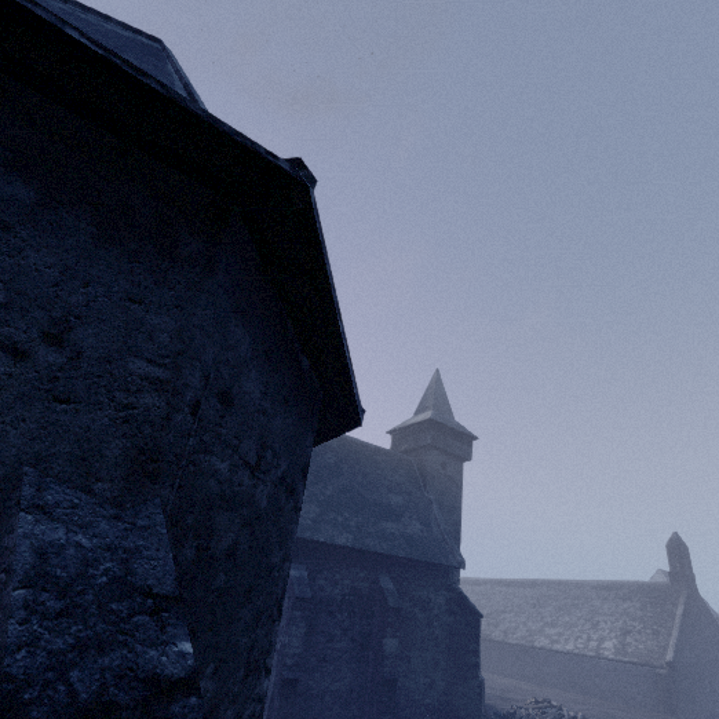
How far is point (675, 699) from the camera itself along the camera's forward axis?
27.1m

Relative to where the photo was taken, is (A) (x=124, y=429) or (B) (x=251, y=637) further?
(B) (x=251, y=637)

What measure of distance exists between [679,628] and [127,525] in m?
42.7

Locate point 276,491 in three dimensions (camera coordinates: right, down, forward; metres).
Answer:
(-0.85, 1.39, 4.58)

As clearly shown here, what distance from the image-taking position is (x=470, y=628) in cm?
1960

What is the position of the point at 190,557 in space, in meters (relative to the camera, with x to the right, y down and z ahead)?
(-1.14, 1.36, 3.01)

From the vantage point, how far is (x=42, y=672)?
150 cm

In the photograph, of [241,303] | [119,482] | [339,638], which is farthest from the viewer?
[339,638]

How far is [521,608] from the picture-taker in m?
42.8

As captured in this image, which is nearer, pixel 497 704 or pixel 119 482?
pixel 119 482

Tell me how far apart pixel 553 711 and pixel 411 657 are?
35.5 ft

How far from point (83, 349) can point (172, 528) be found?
3.92ft

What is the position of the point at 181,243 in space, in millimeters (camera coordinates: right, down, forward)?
(-1187, -767, 3134)

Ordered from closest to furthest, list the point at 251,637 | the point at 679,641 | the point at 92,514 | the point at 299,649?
the point at 92,514 < the point at 251,637 < the point at 299,649 < the point at 679,641

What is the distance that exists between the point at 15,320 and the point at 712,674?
48.2m

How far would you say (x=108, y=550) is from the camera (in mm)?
2099

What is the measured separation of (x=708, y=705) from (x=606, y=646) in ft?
24.1

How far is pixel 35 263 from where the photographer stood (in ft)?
8.55

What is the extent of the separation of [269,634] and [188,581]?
2087 millimetres

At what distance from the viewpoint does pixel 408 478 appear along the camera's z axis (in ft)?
83.3

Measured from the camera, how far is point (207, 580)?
3240mm

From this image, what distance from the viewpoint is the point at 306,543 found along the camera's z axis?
58.9ft

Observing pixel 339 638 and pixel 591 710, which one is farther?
pixel 591 710
